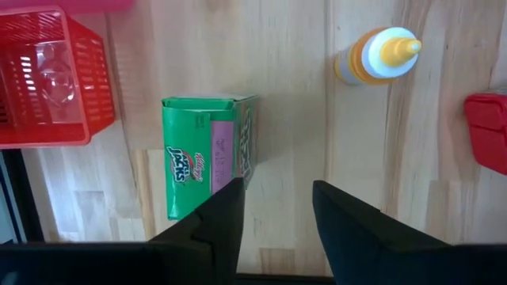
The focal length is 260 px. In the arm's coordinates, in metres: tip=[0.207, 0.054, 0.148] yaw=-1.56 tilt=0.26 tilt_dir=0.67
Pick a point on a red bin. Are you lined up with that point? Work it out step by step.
Red bin: at (47, 79)
Where the gripper would land: (291, 143)
Offset right in the image ~ -0.257 m
Offset up in the image ~ 0.067 m
Image right, in the arm's axes = (cos(yaw), sin(yaw)) = (cos(-1.56), sin(-1.56)) = (0.011, -1.000)
Image up, in the arm's axes = (-sin(yaw), cos(yaw)) = (1.000, 0.011)
Move = offset right * image right + offset up * image up = -0.257 * (0.011, -1.000) + 0.067 * (1.000, 0.011) = (0.064, 0.258) m
New position = tip + move = (0.207, 0.054) + (0.064, 0.258) = (0.271, 0.312) m
Length of the move = sqrt(0.064**2 + 0.258**2) = 0.266 m
Lined up (within 0.02 m)? 0.266 >= 0.02, so no
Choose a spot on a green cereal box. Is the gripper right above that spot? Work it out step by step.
Green cereal box: at (204, 158)
Where the gripper would land: (291, 143)
Offset right in the image ~ -0.043 m
Offset up in the image ~ 0.007 m, ignoring height (the point only appears below the landing spot because of the viewpoint)
Image right, in the arm's axes = (cos(yaw), sin(yaw)) = (cos(-1.56), sin(-1.56)) = (0.011, -1.000)
Image up, in the arm's axes = (-sin(yaw), cos(yaw)) = (1.000, 0.011)
Move = offset right * image right + offset up * image up = -0.043 * (0.011, -1.000) + 0.007 * (1.000, 0.011) = (0.007, 0.043) m
New position = tip + move = (0.207, 0.054) + (0.007, 0.043) = (0.214, 0.097) m
Length of the move = sqrt(0.007**2 + 0.043**2) = 0.044 m
Lined up (within 0.02 m)? 0.044 >= 0.02, so no
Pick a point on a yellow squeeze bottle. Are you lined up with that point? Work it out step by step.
Yellow squeeze bottle: at (379, 58)
Where the gripper would land: (291, 143)
Offset right in the image ~ 0.052 m
Offset up in the image ~ 0.062 m
Image right, in the arm's axes = (cos(yaw), sin(yaw)) = (cos(-1.56), sin(-1.56)) = (0.011, -1.000)
Image up, in the arm's axes = (-sin(yaw), cos(yaw)) = (1.000, 0.011)
Move = offset right * image right + offset up * image up = 0.052 * (0.011, -1.000) + 0.062 * (1.000, 0.011) = (0.063, -0.051) m
New position = tip + move = (0.207, 0.054) + (0.063, -0.051) = (0.270, 0.003) m
Length of the move = sqrt(0.063**2 + (-0.051)**2) = 0.081 m
Lined up (within 0.02 m)? 0.081 >= 0.02, so no
